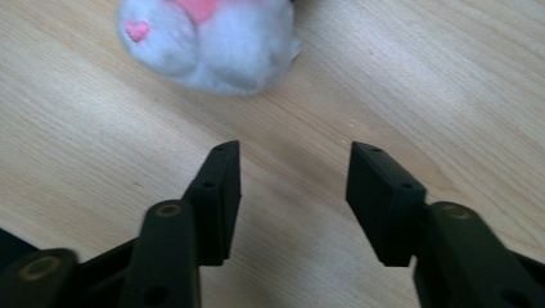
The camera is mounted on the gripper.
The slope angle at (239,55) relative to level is 25°.
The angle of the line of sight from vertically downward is 7°.
